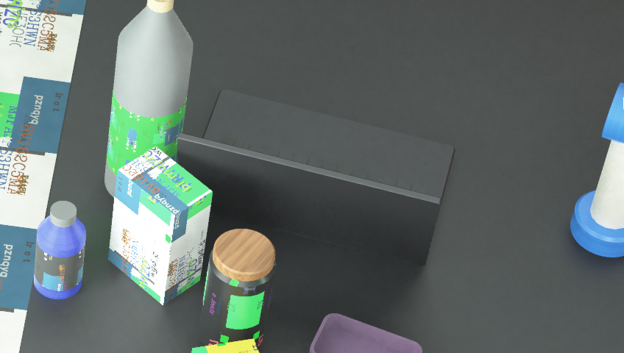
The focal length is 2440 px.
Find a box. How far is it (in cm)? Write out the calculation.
Position in the image: (159, 225)
Edges: (113, 219), (206, 232)
Size in the image = √((206 - 113)² + (232 - 219)²) = 94 px
Physical size ≈ 11.2 cm
Distance = focal length × physical size / size in the image = 2440 × 11.2 / 94 = 290.7 cm
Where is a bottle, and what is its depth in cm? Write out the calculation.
Position in the image: (149, 87)
Edges: (112, 95), (185, 103)
Size in the image = √((185 - 112)² + (103 - 95)²) = 73 px
Physical size ≈ 8.7 cm
Distance = focal length × physical size / size in the image = 2440 × 8.7 / 73 = 290.8 cm
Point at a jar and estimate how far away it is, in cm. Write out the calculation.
Position in the image: (238, 288)
Edges: (230, 341), (247, 229)
Size in the image = √((247 - 230)² + (341 - 229)²) = 113 px
Physical size ≈ 13.5 cm
Distance = focal length × physical size / size in the image = 2440 × 13.5 / 113 = 291.5 cm
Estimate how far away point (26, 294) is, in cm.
372.7
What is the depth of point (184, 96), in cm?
288.2
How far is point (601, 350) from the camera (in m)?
2.915
